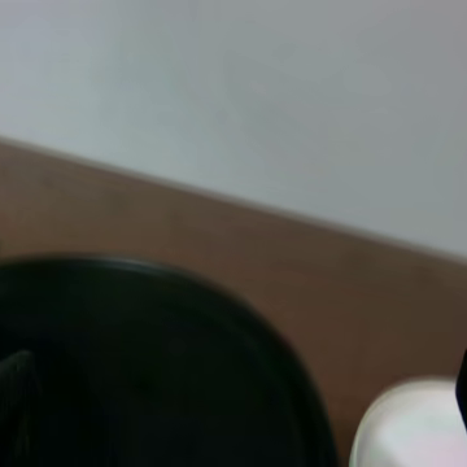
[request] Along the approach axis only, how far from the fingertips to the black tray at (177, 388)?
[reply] 171 mm
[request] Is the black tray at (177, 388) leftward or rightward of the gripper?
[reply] left
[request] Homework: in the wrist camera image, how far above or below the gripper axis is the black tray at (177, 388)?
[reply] down 171 mm
